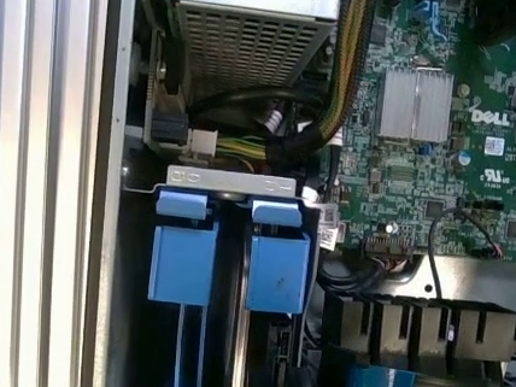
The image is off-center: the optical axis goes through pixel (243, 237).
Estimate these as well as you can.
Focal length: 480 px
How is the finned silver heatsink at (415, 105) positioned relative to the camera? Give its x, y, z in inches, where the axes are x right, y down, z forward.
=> [4.2, -3.3, 11.7]
